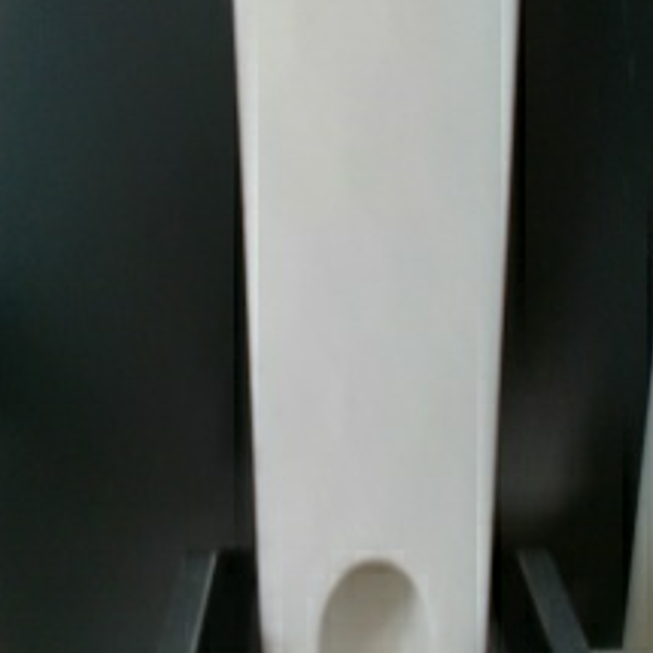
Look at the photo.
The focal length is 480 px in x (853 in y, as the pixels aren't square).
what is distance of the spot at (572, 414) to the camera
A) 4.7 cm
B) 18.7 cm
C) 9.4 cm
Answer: C)
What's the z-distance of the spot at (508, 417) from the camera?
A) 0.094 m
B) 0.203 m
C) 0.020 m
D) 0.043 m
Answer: A)
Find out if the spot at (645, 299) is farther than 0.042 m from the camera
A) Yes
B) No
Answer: A)
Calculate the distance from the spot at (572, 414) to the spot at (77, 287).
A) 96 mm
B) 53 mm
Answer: A)
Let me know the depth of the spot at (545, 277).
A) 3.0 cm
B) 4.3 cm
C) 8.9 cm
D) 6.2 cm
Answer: C)
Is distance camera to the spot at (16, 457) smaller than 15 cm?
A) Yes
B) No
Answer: A)
